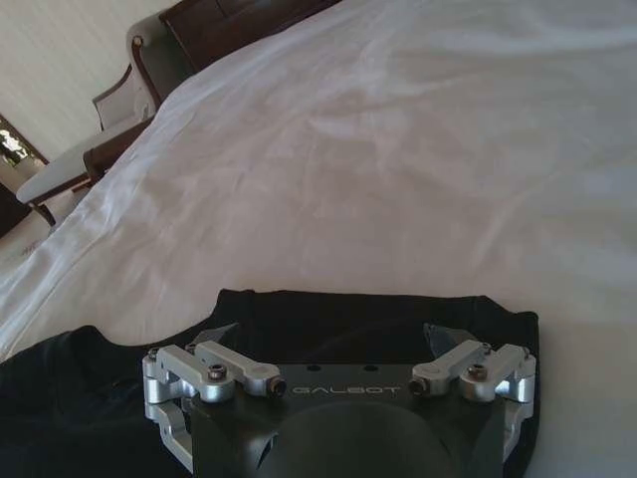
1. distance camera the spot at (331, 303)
25.9 centimetres
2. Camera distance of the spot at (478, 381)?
11.9 centimetres
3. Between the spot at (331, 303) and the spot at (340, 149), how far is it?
19.6 centimetres
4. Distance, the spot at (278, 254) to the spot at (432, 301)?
13.7 centimetres
